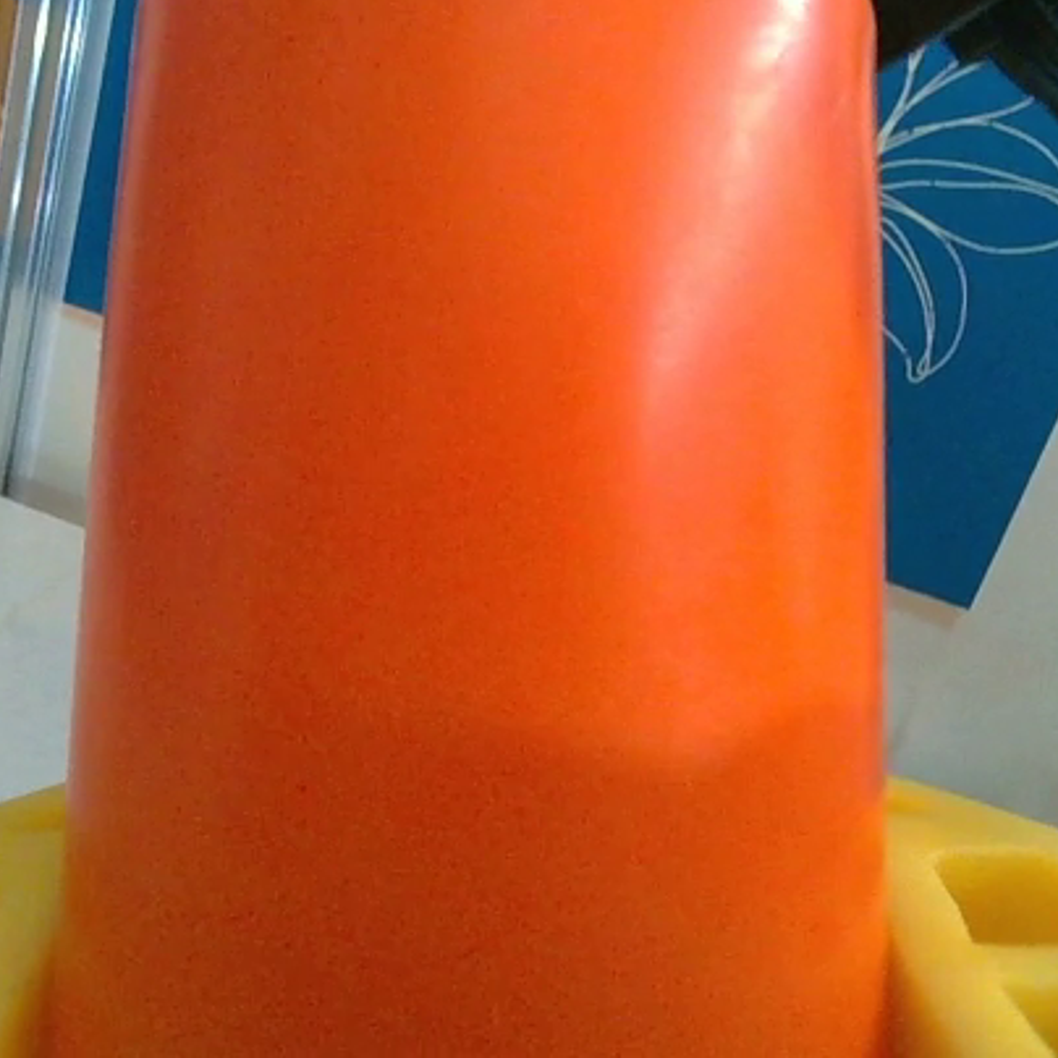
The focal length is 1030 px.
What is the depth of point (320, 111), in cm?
5.6
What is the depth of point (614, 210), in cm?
5.4
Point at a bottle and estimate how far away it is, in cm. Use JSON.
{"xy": [470, 456], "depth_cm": 5.3}
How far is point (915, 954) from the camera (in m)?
0.059
